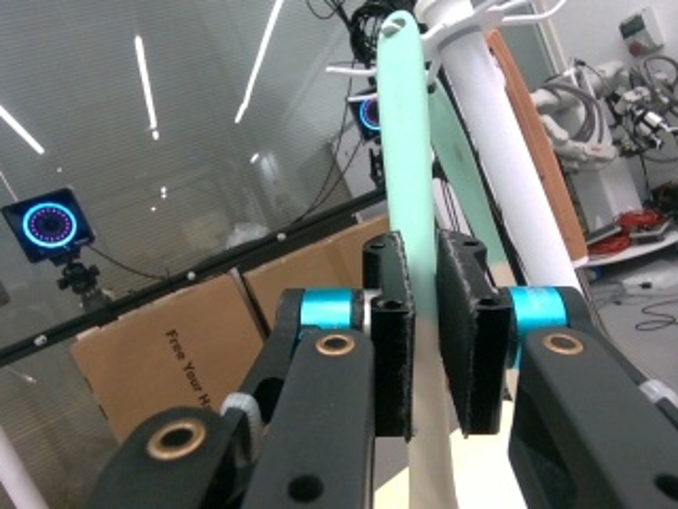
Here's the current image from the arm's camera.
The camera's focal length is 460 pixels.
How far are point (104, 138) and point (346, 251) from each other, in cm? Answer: 163 cm
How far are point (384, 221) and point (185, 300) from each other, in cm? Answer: 94 cm
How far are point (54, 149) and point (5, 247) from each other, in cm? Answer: 58 cm
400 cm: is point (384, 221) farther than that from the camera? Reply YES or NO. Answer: NO
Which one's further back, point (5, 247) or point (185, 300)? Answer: point (5, 247)
